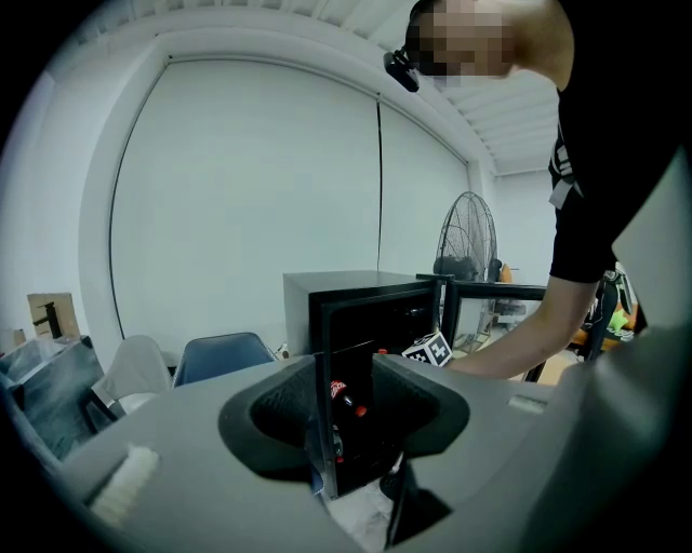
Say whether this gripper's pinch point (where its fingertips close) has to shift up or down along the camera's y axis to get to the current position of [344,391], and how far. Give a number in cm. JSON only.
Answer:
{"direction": "down", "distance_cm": 29.1}

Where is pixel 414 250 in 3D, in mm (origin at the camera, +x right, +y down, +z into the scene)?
(634, -237, 1446)

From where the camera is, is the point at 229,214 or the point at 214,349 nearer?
the point at 214,349

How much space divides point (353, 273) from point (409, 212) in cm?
109.7

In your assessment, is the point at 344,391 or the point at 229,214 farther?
the point at 229,214

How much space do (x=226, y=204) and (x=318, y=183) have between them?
548 mm

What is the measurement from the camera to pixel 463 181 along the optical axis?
6.102 feet

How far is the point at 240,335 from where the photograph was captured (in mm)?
587

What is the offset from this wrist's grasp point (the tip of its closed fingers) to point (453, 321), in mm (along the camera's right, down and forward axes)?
(278, 70, 273)

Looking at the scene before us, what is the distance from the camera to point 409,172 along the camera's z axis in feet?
4.282

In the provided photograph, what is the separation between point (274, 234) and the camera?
33.62 inches

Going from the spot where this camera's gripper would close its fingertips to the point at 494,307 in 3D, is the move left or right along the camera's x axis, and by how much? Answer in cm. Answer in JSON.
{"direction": "right", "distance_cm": 40.0}

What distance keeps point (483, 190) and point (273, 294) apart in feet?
9.794

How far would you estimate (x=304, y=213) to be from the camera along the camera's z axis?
0.920 metres

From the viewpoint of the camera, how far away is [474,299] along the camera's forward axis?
0.373 meters

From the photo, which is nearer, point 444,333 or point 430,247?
point 444,333

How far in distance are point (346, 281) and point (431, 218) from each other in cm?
156.4

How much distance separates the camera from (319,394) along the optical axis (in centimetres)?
28.2

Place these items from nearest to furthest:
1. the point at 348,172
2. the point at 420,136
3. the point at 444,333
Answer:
the point at 444,333 → the point at 348,172 → the point at 420,136

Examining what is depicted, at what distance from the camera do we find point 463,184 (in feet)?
6.109

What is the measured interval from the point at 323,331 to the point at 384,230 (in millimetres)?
1122

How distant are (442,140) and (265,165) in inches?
82.87

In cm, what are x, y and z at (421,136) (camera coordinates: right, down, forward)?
(79.9, -149.3, 134.7)

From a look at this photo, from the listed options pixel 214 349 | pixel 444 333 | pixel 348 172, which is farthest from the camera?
pixel 348 172

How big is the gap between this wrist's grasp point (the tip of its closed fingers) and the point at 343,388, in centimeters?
42.5

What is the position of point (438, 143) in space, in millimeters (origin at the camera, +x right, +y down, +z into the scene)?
(1117, -1614, 1507)

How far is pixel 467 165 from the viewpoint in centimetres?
190.9
